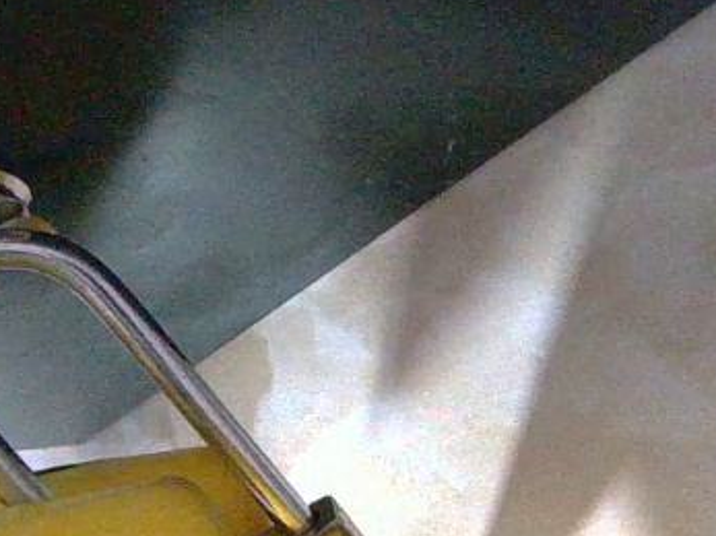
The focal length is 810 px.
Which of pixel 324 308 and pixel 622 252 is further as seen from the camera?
pixel 324 308

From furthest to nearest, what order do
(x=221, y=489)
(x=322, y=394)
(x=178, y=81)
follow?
(x=322, y=394) → (x=221, y=489) → (x=178, y=81)

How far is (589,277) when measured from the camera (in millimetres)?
92

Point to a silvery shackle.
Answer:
[89,320]

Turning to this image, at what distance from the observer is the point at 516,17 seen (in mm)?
81

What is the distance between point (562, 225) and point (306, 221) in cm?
3.6

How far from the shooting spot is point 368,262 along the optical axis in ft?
0.402

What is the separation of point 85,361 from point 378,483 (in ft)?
0.203

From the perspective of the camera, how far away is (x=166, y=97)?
83 millimetres

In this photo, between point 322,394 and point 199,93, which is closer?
point 199,93

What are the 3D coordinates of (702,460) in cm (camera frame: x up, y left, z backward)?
(-2.0, -3.5, -8.0)

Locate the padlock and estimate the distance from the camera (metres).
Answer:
[300, 534], 0.098 metres

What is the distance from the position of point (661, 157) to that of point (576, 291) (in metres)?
0.018

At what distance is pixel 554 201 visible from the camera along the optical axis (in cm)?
9.7

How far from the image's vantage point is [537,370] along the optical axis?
97 mm

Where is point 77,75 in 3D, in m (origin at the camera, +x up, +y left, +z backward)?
(0.018, 0.026, -0.078)

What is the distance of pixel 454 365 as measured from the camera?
0.108 meters

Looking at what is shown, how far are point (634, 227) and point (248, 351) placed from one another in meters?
0.079

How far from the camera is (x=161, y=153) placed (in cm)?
9.1
